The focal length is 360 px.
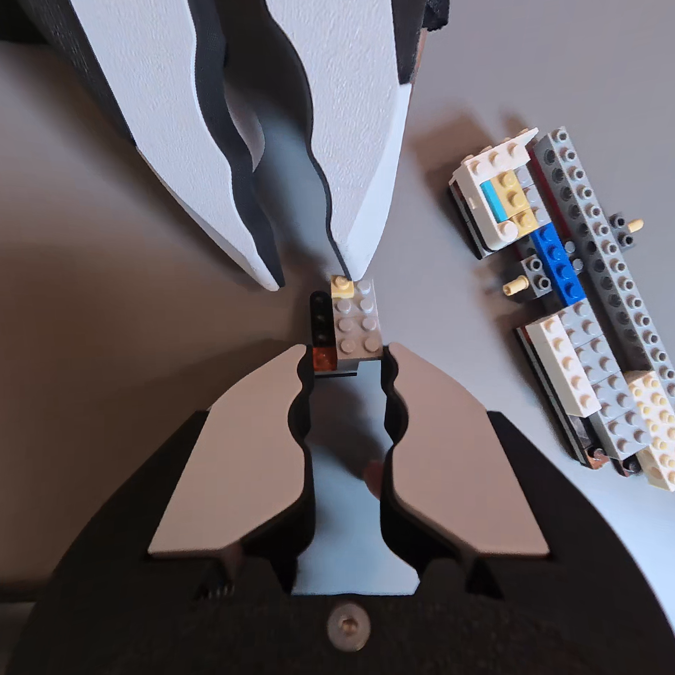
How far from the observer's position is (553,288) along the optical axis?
0.144 meters

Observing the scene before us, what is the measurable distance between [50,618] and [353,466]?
0.349 ft

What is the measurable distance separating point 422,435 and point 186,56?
0.105 m

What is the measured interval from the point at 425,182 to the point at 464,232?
2.6 cm

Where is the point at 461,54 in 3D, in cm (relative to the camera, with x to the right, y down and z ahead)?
(5.3, -11.8, 16.4)

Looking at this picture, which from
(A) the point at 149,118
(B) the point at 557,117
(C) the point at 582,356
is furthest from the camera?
(B) the point at 557,117

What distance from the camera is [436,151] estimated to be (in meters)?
0.160

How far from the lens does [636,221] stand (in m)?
0.151

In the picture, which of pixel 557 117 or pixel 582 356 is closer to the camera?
pixel 582 356

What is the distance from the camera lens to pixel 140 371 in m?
0.143

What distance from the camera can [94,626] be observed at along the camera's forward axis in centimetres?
5.0

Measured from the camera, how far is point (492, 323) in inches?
6.09

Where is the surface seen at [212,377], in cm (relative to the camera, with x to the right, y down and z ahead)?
(-4.9, 1.7, 14.5)

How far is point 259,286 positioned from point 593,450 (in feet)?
0.498

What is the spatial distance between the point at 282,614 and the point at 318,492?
3.90 inches

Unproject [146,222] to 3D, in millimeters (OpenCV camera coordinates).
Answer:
(-74, -44, 149)

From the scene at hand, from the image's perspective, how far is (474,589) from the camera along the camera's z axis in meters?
0.061

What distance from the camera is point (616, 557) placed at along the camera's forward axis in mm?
57

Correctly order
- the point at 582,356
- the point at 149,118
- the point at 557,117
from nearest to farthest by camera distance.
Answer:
the point at 149,118 < the point at 582,356 < the point at 557,117

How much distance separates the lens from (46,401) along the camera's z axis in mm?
140

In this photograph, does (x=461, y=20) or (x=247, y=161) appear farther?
(x=461, y=20)

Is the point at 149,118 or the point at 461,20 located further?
the point at 461,20

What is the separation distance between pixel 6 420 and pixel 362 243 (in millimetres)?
147
